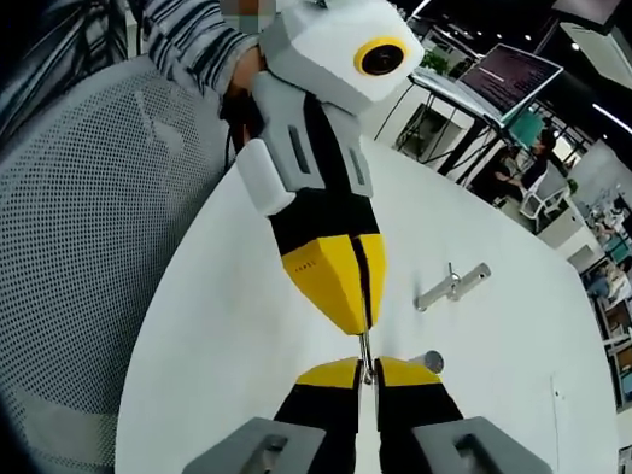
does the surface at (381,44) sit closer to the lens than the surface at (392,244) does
Yes.
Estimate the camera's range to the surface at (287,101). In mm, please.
Approximately 111 millimetres.
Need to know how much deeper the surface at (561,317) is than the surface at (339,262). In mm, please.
Approximately 263 millimetres.
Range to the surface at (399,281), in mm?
Approximately 281 millimetres.
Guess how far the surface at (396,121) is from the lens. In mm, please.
Approximately 1783 millimetres.
